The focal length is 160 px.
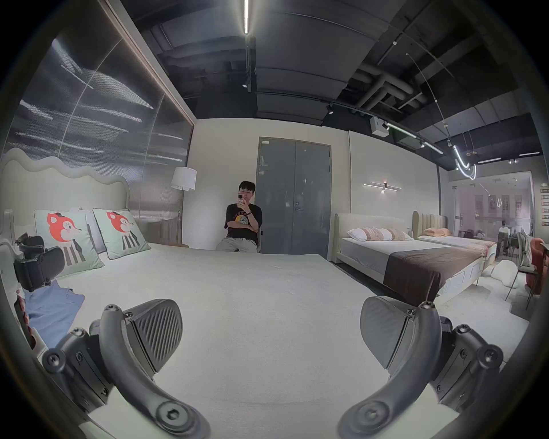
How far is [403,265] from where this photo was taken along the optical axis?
3.984ft

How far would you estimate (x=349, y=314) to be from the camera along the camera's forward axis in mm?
460

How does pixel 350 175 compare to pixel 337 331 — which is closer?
pixel 337 331

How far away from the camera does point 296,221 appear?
295.0 cm

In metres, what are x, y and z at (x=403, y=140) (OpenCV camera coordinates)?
(3.254, -2.019, 2.924)

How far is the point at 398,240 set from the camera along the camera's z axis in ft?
8.021

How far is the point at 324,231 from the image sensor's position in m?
3.005

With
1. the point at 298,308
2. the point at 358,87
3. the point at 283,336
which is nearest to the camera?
the point at 283,336

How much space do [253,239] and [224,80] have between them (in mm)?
3396

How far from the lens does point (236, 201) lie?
9.296 feet

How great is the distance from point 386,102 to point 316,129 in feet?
7.147

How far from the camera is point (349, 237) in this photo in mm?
2687

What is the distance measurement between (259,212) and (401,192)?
137.89 inches

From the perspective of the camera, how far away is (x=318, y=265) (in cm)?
104.7

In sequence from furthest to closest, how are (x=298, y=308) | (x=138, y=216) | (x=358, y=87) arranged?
1. (x=358, y=87)
2. (x=138, y=216)
3. (x=298, y=308)

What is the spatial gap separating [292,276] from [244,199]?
43.01 inches

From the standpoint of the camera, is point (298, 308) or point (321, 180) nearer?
point (298, 308)

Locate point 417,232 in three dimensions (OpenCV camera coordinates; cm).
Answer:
(354.1, 29.8, 299.3)

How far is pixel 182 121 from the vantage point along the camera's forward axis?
2247 mm

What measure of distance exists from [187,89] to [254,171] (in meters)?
2.717

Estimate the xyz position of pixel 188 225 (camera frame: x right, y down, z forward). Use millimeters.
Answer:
(-1607, 86, 2751)

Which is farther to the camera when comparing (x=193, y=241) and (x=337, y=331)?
(x=193, y=241)

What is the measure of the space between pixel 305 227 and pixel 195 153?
2559mm
